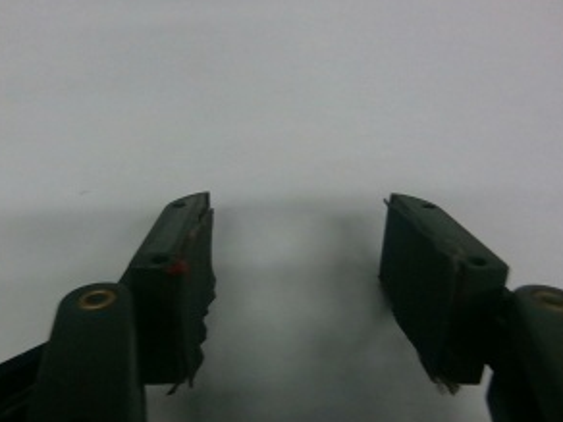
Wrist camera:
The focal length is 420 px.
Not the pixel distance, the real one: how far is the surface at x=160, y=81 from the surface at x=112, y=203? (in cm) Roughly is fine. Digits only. 5
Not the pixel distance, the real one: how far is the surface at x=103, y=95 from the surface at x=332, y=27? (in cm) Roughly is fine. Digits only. 9
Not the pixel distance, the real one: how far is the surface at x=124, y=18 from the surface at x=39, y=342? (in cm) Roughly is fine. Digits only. 12
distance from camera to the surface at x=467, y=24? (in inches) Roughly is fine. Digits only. 6
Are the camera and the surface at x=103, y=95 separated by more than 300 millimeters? Nope.
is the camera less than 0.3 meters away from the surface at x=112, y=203 Yep.
